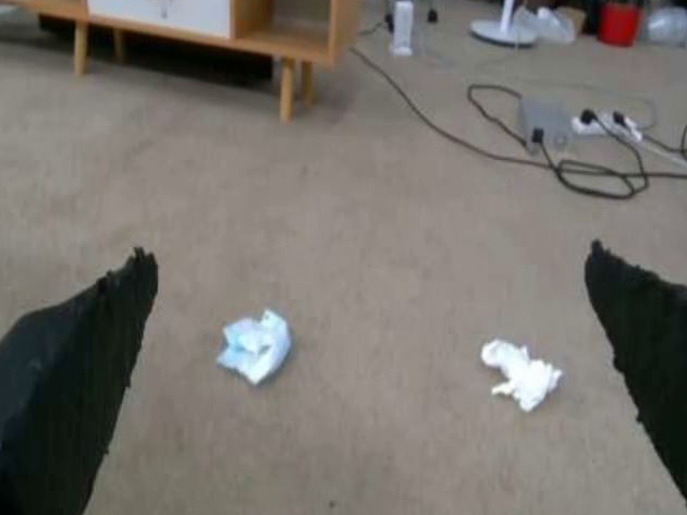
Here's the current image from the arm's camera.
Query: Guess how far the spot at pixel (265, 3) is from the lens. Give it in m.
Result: 1.61 metres or so.
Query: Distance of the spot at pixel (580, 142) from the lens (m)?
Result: Around 1.61 metres.
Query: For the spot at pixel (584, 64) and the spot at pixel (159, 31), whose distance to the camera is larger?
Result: The spot at pixel (584, 64) is farther.
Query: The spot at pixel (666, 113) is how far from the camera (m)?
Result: It's roughly 1.94 metres from the lens.
